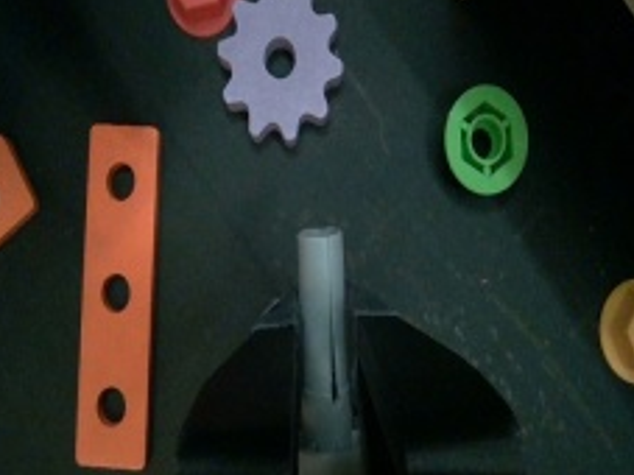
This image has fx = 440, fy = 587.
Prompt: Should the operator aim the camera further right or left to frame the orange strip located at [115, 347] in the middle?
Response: Left

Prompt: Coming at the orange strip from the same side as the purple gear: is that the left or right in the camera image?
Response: Right

